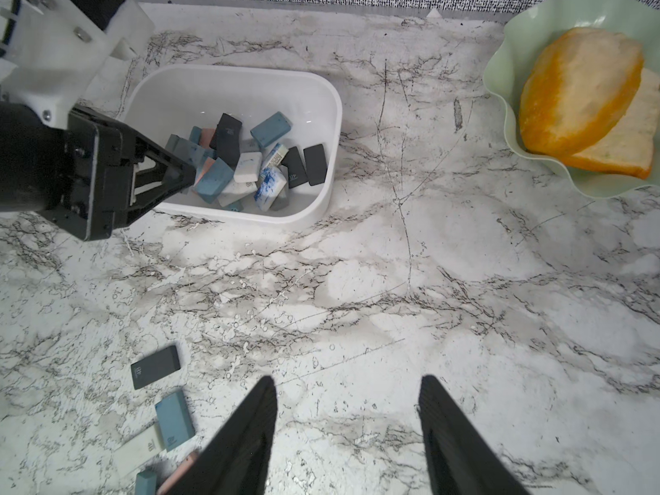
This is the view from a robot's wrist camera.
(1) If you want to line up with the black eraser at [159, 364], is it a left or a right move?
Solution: left
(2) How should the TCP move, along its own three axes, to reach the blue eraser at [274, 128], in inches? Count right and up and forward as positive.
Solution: (-3.9, 1.6, 12.3)
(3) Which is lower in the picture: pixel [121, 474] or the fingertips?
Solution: Pixel [121, 474]
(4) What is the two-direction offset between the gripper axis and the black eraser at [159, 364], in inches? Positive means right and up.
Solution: (-7.9, -6.3)
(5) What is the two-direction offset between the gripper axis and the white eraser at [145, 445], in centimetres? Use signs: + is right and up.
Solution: (-20.3, -21.1)
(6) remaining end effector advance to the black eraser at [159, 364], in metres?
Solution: 0.145
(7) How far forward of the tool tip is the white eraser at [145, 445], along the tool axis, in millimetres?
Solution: 99
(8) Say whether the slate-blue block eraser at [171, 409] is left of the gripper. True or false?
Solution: True
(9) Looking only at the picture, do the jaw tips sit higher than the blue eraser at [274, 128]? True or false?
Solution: False
